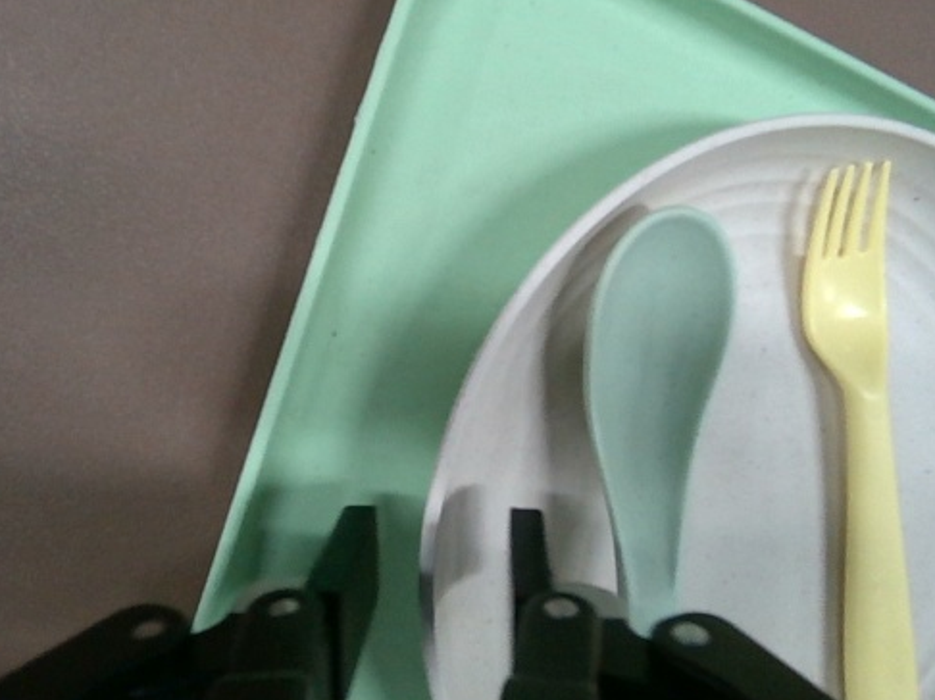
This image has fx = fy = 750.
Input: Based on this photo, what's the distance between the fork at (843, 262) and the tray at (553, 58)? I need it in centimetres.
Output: around 9.0 centimetres
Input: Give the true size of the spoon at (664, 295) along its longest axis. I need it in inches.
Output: around 3.2 inches
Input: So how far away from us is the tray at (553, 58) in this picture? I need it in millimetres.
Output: around 174 millimetres
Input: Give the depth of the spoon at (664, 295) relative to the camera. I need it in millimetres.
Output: around 169 millimetres
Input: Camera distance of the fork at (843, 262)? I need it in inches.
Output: around 7.5 inches
